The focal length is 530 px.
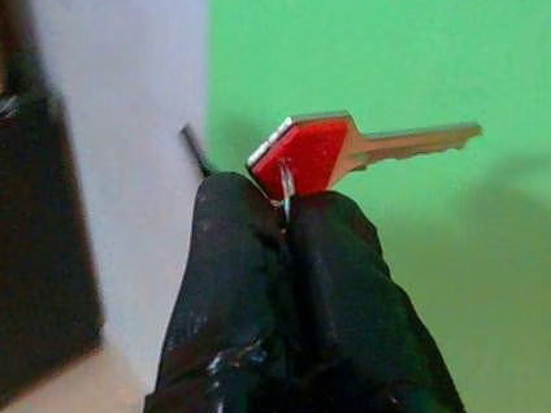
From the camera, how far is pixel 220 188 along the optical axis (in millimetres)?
86

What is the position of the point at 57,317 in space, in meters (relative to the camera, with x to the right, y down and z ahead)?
(-0.333, 0.169, 0.795)

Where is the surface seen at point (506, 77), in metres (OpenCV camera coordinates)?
(0.092, -0.052, 0.215)

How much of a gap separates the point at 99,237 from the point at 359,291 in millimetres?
718

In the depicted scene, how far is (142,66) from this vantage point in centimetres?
44.2

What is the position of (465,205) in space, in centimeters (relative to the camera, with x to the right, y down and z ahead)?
(8.7, -0.1, 24.9)

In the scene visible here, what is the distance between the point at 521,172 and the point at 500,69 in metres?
0.043

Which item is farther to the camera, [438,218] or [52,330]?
[52,330]

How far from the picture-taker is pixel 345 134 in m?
0.091

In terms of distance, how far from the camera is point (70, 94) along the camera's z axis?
59.8cm

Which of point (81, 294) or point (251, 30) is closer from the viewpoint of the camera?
point (251, 30)

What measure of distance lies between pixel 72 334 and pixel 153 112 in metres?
0.512

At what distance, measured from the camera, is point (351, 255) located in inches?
2.92

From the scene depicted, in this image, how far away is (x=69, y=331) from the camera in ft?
2.686

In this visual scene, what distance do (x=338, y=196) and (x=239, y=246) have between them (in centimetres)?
2.8

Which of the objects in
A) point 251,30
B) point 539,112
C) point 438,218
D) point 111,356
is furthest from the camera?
point 111,356

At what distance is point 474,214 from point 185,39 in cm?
24.1

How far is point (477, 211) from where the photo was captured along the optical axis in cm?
24.6

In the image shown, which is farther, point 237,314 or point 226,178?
point 226,178

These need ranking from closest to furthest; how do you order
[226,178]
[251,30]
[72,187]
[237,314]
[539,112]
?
[237,314] → [226,178] → [539,112] → [251,30] → [72,187]

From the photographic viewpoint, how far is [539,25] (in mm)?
199

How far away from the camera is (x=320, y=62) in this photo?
28.6 cm
